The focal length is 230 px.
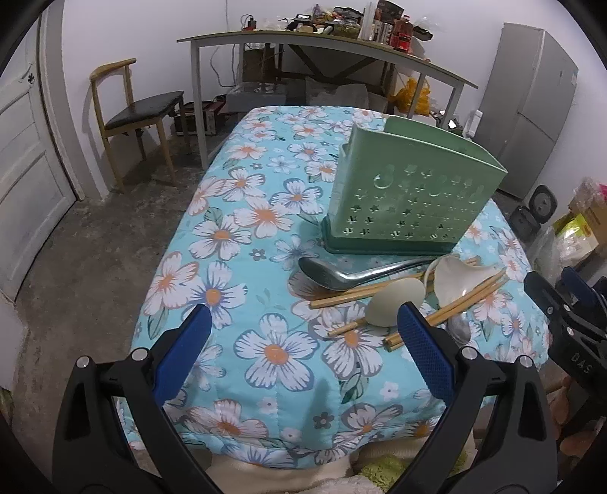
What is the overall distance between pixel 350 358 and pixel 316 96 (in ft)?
4.171

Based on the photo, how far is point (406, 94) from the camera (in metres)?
1.395

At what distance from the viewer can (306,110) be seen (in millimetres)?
511

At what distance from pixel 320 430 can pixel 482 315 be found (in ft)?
0.740

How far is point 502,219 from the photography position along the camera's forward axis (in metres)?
0.345

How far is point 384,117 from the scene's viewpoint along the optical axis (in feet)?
1.719

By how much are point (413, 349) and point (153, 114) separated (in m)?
1.098

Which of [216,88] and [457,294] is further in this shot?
[216,88]

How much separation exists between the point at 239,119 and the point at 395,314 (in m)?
1.179

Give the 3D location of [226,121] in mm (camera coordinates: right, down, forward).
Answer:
(-610, -932, 1573)

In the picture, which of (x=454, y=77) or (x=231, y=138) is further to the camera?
(x=454, y=77)

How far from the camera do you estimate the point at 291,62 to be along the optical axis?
1.500 metres

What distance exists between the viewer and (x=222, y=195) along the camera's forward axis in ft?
0.935

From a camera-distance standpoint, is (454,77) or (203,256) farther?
(454,77)

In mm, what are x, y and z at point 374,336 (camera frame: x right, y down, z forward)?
(63, 86, 193)

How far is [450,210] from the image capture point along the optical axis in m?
0.217

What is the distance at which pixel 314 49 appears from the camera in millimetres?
1305

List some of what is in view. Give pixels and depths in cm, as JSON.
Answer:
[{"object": "steel ladle", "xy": [341, 275], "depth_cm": 23.3}, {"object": "dark seat", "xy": [132, 102], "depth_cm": 87.6}]
